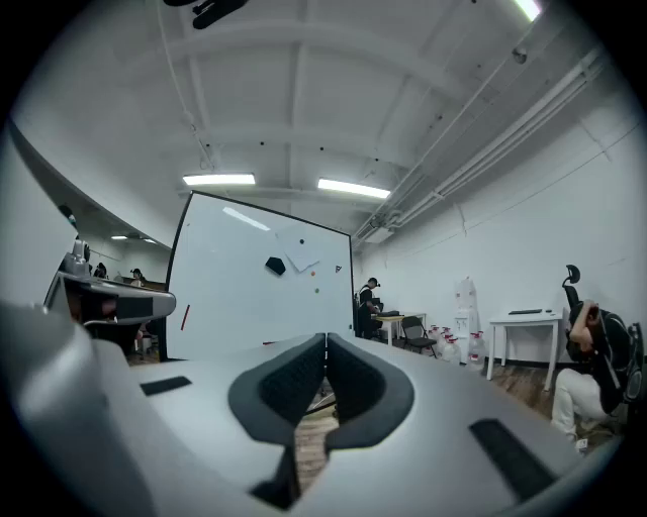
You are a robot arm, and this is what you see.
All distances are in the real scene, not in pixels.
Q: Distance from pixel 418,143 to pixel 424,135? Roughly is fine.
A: 19 centimeters
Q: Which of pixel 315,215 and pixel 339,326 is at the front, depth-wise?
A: pixel 339,326
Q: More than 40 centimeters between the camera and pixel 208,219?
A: yes
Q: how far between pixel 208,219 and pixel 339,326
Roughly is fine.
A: 110 centimeters
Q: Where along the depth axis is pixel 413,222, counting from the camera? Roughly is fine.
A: 351 centimeters
